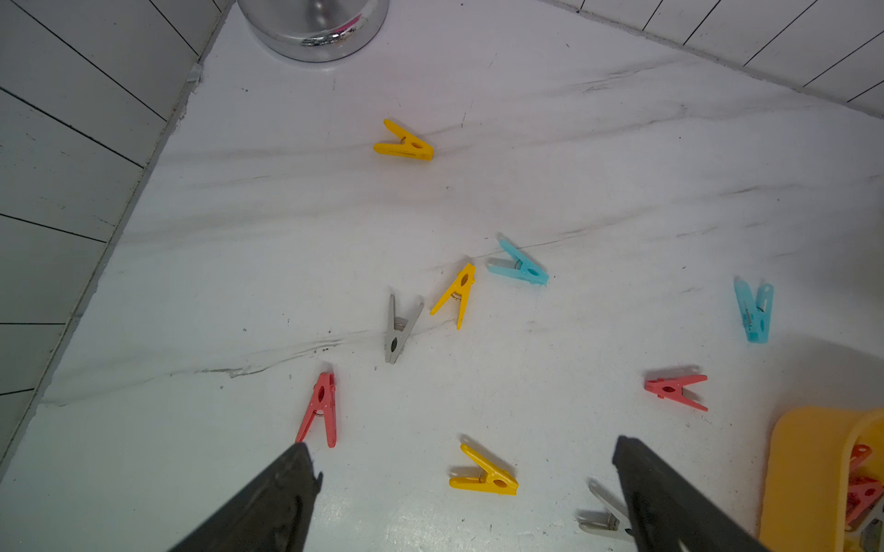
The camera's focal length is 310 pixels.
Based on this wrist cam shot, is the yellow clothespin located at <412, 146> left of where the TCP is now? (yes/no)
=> Yes.
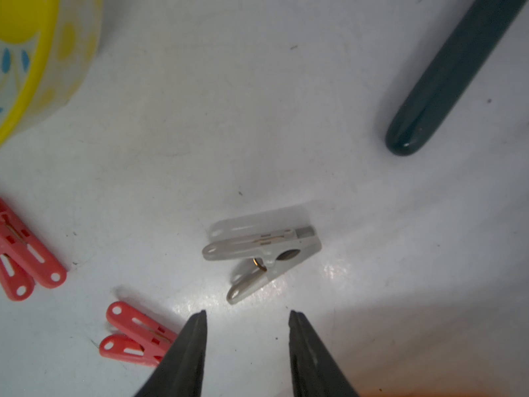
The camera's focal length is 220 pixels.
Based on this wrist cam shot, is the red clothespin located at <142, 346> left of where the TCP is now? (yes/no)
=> Yes.
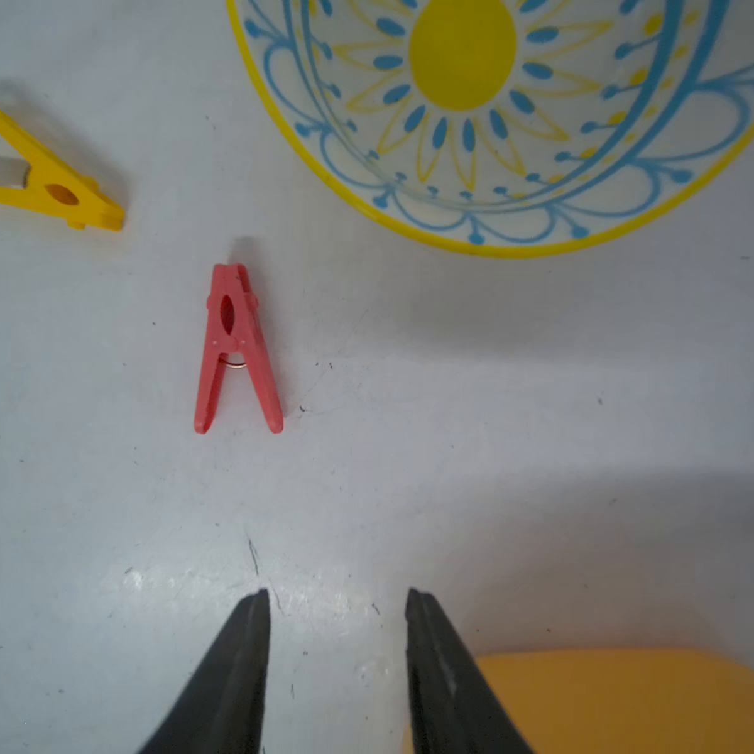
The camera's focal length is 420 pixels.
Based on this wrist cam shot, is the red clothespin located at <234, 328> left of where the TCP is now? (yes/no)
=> Yes.
